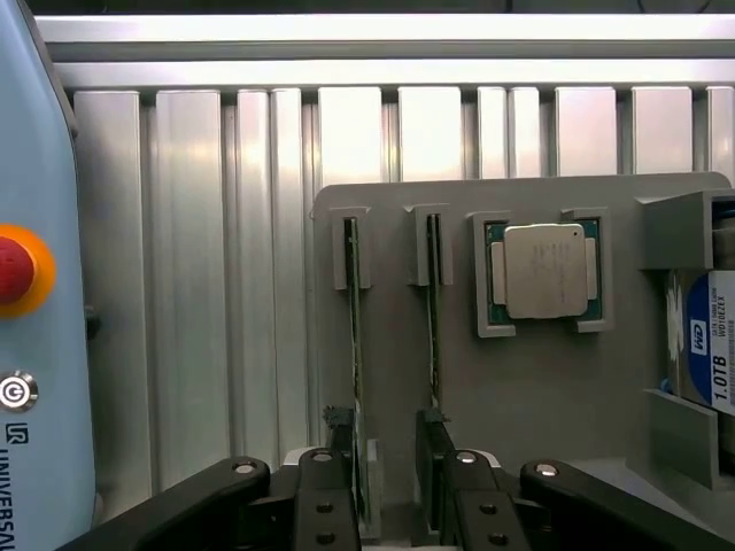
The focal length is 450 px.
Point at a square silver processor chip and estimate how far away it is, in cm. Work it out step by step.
Position in the image: (544, 253)
Edge pixels: (544, 224), (547, 318)
Size in pixels = √((547 - 544)² + (318 - 224)²) = 94 px
True size ≈ 4.3 cm
Distance from the camera = focal length × true size / size in pixels = 450 × 4.3 / 94 = 20.6 cm
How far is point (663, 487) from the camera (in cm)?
22.5
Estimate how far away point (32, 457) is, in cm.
18.8
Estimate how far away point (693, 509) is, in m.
0.23
